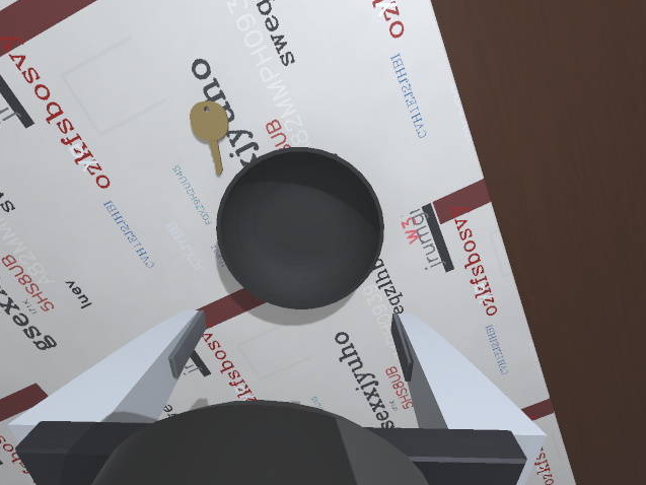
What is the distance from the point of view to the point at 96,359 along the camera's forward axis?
27.6 cm

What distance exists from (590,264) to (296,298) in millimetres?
1499

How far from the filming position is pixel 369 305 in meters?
0.270

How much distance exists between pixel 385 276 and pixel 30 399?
359mm

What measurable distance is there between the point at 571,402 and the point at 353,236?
1841mm

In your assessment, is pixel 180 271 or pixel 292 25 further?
pixel 180 271

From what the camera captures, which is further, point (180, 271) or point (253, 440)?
point (180, 271)

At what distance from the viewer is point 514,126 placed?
1.063m

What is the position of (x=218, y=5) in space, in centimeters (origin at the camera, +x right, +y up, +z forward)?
(-7.1, 16.1, 20.2)

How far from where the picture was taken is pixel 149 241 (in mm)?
246

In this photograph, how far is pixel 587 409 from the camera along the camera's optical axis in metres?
1.448

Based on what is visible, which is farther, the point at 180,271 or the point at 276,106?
the point at 180,271

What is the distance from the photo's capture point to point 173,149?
0.227 metres

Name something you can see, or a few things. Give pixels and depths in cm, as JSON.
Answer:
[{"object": "bowl", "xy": [300, 227], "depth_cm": 24.3}, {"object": "key", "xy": [210, 127], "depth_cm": 22.0}]

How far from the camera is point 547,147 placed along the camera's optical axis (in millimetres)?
1088

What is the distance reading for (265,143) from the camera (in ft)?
0.747

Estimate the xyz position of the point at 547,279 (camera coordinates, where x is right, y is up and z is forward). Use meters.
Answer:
(0.935, -0.155, 1.240)

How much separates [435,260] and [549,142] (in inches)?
45.71
